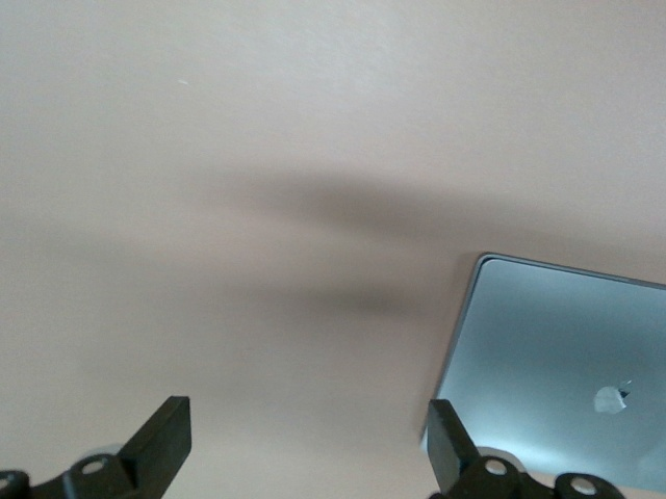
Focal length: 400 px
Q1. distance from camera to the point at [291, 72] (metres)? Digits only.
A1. 0.286

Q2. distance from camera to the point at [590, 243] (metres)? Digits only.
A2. 0.324

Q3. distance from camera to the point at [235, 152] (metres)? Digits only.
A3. 0.306

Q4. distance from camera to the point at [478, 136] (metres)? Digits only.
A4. 0.298

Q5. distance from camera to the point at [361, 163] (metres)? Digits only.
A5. 0.307

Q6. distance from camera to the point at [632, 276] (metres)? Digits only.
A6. 0.332

